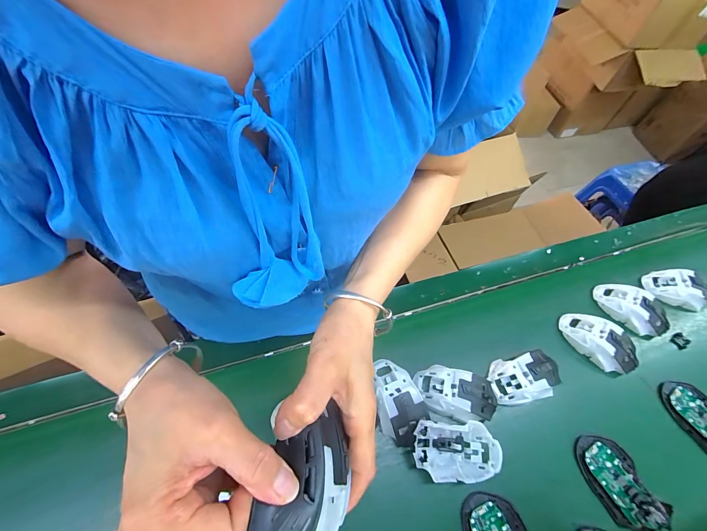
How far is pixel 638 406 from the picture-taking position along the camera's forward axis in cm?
46.8

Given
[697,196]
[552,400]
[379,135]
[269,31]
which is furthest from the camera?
[697,196]

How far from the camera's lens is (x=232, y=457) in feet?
0.52

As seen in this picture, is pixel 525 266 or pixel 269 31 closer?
pixel 269 31

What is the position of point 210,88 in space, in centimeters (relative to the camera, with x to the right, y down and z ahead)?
(-6.5, -8.0, 14.0)

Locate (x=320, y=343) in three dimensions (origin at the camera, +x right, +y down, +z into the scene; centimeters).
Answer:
(-2.2, 5.3, 21.0)

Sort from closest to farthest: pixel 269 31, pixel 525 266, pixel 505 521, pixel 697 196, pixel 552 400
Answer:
pixel 269 31 → pixel 505 521 → pixel 552 400 → pixel 525 266 → pixel 697 196

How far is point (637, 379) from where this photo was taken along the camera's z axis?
481 millimetres

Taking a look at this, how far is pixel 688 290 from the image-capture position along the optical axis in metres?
0.54

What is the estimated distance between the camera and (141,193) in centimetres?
15.7

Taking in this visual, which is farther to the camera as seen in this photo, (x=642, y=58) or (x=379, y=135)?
(x=642, y=58)

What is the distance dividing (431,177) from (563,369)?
0.39 metres

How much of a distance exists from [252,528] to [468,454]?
33.9cm

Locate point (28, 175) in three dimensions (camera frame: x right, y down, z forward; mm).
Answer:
(-143, -39, 136)

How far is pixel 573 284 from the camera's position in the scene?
0.58m

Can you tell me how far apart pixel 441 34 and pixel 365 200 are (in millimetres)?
98

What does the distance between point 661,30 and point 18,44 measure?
206.1 cm

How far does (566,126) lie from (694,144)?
590 mm

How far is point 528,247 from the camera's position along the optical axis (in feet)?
3.49

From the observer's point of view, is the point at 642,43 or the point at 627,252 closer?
the point at 627,252

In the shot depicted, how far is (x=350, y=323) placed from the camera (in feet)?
0.73

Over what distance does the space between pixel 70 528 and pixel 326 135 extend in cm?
51.4

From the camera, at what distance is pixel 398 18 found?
0.15 metres
